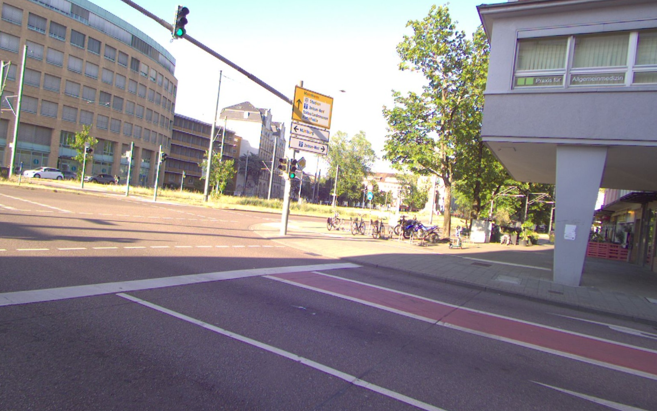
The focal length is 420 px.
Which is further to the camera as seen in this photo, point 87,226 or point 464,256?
point 464,256

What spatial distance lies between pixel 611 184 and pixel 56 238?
2358cm

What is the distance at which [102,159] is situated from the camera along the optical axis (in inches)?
2628

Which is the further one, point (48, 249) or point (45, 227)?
point (45, 227)

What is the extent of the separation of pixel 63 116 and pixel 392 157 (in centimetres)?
5497

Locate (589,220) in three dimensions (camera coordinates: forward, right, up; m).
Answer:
(12.72, 7.60, -0.40)

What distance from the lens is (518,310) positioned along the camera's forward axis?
8834 millimetres

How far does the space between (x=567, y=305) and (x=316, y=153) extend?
35.8 feet

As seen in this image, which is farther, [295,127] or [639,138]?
[295,127]

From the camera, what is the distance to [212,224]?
18.3 meters

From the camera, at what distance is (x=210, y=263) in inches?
341

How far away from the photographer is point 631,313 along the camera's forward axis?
32.5 ft

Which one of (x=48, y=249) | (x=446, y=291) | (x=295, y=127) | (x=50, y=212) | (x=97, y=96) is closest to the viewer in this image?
(x=48, y=249)

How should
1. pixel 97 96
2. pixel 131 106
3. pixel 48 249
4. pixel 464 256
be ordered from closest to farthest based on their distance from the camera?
pixel 48 249 < pixel 464 256 < pixel 97 96 < pixel 131 106

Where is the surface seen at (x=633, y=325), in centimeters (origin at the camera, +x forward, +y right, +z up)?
(911, 632, -240)

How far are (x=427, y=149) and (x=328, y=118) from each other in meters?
9.07

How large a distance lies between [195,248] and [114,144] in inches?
2650

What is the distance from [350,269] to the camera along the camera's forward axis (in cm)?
1144

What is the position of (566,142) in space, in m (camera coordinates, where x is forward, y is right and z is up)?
(12.87, 7.02, 1.79)

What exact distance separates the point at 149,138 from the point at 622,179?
74.7 meters

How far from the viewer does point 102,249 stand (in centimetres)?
842

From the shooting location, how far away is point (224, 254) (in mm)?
10353

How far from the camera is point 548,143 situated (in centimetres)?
1315
